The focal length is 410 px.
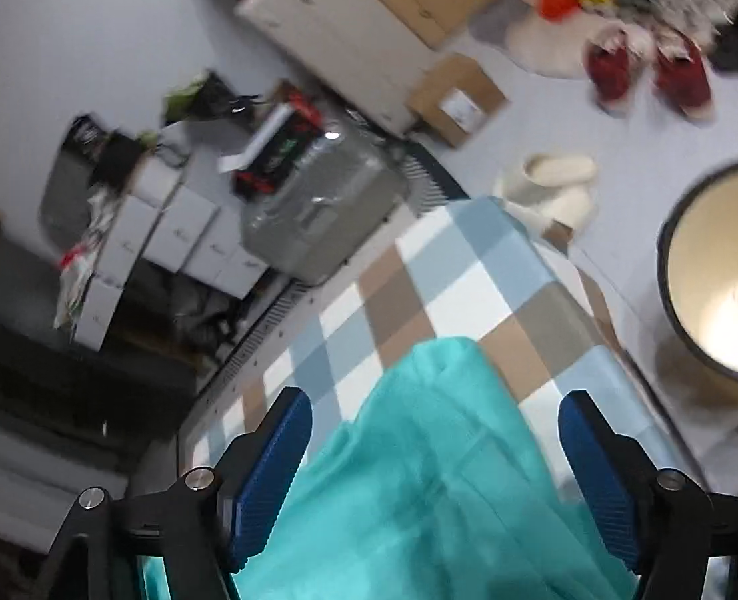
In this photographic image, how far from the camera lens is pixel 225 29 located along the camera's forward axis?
1.279m

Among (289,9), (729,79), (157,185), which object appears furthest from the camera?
(157,185)

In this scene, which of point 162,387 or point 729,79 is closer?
point 729,79

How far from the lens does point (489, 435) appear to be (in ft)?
0.674

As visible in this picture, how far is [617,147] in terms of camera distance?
71.1 cm

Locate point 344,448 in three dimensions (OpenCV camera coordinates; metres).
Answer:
(-0.017, 0.093, 0.248)

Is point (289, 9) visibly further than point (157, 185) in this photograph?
No

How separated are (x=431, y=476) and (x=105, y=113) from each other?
1824 mm

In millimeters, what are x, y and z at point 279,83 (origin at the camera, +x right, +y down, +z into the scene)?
(-367, -810, 1398)

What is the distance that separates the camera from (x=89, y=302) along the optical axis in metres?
1.361

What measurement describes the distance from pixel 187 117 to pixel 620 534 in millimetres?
1576

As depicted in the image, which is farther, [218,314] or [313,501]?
[218,314]

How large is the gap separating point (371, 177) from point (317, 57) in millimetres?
398

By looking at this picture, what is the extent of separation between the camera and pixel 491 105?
1.050m

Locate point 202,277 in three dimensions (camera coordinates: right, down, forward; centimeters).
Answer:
(-63.3, -7.6, 147.1)

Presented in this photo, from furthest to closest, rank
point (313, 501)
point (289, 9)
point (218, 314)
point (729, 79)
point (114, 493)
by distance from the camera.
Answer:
point (114, 493)
point (218, 314)
point (289, 9)
point (729, 79)
point (313, 501)

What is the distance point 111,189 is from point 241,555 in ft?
5.213

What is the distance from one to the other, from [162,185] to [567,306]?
135.5 cm

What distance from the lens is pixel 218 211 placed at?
132.9cm

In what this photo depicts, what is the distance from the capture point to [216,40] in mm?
1299

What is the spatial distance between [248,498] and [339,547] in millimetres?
190

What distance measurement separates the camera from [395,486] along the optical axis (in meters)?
0.227

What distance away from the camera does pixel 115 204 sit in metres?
1.250
